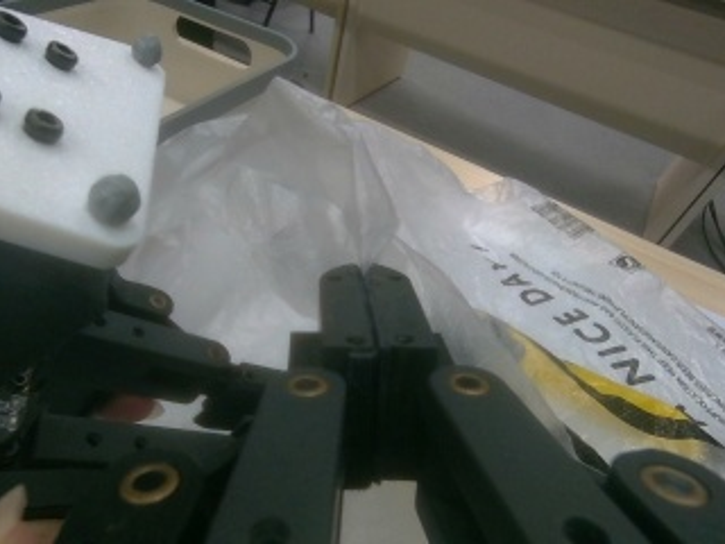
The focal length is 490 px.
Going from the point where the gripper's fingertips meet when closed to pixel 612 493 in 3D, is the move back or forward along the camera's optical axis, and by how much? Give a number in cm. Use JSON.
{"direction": "back", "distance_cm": 4.3}

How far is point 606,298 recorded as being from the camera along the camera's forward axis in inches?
10.76

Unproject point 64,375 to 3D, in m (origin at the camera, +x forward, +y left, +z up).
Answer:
(0.100, 0.064, -0.022)

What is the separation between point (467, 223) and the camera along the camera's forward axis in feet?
1.034

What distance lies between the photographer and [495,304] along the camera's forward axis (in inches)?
10.85

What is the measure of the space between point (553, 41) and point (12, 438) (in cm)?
164.4

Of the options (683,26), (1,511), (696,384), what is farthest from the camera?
(683,26)

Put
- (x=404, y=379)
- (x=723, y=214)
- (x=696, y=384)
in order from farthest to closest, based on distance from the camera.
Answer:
(x=723, y=214) → (x=696, y=384) → (x=404, y=379)

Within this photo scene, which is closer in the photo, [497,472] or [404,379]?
[497,472]

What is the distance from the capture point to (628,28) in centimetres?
134.6

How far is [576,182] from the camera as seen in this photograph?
77.03 inches

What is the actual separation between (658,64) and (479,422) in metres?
1.596

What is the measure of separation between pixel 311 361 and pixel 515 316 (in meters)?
0.192

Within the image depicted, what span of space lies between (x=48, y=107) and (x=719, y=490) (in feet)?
0.310

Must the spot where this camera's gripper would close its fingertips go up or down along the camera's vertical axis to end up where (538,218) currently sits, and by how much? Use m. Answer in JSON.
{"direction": "up", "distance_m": 0.040}

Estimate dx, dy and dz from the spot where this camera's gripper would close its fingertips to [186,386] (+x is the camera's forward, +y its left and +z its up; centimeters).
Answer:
(1.3, 4.4, -2.4)

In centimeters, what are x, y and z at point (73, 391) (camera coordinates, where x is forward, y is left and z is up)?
(10.9, 6.7, -2.8)

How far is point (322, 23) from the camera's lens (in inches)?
97.88

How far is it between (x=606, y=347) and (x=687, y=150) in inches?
58.62

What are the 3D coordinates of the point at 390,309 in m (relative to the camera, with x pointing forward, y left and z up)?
(0.112, -0.006, -0.008)

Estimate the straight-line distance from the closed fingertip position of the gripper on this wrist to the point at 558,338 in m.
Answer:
0.178

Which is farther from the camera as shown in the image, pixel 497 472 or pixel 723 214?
pixel 723 214

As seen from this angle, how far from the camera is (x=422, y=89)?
2278mm

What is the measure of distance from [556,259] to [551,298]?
3.2 centimetres

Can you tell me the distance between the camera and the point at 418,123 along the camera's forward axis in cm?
203.8

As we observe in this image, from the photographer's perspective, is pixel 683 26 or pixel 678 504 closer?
pixel 678 504

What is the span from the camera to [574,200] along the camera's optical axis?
6.087ft
